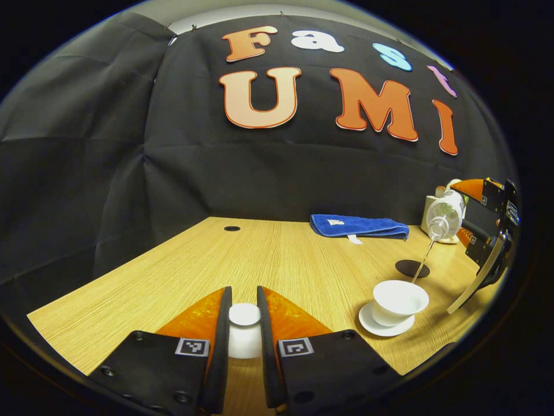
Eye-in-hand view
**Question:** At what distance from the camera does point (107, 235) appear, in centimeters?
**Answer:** 39.4 cm

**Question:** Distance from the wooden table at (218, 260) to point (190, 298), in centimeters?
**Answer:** 15.8 cm

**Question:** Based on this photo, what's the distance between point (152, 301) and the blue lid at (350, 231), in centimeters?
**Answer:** No blue lid in view

